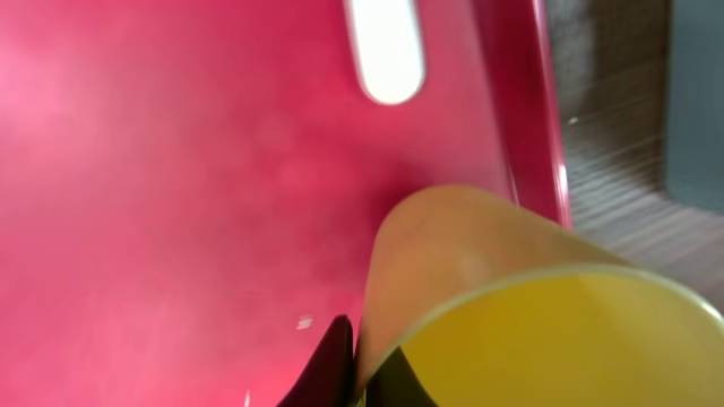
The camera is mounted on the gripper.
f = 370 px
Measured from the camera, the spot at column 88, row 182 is 0.123 meters away.
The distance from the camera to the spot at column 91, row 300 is 0.137 meters.
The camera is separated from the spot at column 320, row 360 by 0.069 meters.
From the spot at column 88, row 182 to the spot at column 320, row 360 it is 0.107 meters.
